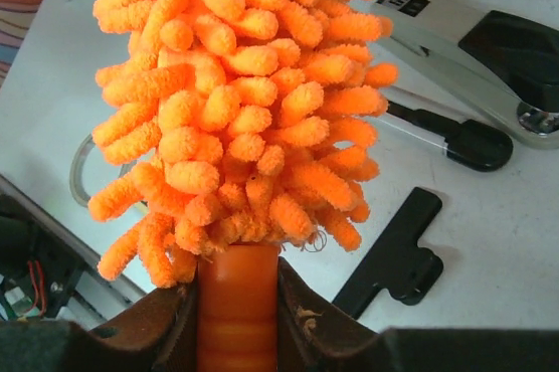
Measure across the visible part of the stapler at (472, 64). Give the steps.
Physical span ~ 5.5 cm
Endpoints: (460, 99), (493, 10)
Span in pixels = sqrt((493 - 460)**2 + (99 - 10)**2) = 95 px
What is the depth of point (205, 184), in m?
0.092
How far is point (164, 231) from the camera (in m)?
0.109
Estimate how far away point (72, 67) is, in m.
0.512
